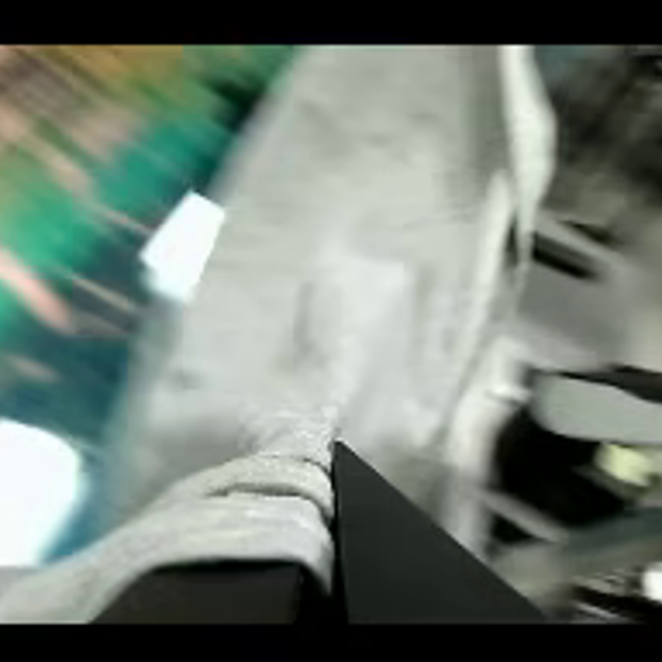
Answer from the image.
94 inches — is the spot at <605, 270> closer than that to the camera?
Yes
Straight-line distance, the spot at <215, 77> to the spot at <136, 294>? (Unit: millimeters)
roughly 367 millimeters
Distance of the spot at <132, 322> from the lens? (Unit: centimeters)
Somewhere near 73.3 centimeters.
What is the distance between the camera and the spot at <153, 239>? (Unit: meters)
About 0.795 meters.
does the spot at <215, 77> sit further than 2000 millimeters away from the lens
No
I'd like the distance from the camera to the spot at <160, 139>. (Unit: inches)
Approximately 35.1 inches.
